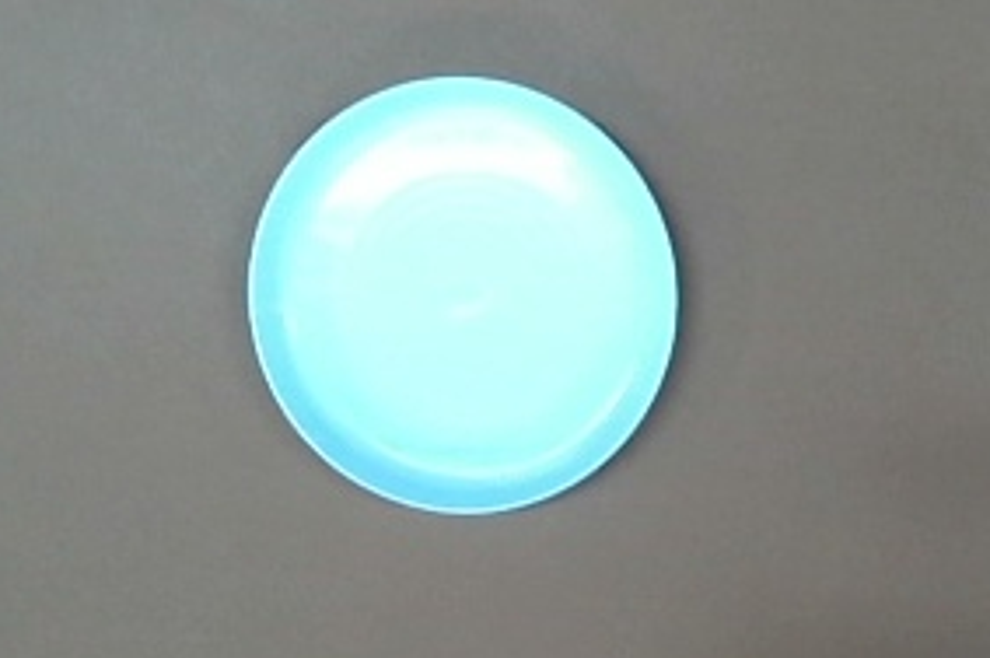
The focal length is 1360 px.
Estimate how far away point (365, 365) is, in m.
0.603
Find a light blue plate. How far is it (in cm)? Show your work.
Pixel: (467, 292)
Opposite edges: (463, 78), (463, 512)
Size in pixels = 512 − 78 = 434 px
Physical size ≈ 18.6 cm
Distance = focal length × physical size ÷ size in pixels = 1360 × 18.6 ÷ 434 = 58.3 cm
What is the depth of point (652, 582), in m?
0.621
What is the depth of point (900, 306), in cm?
59.3
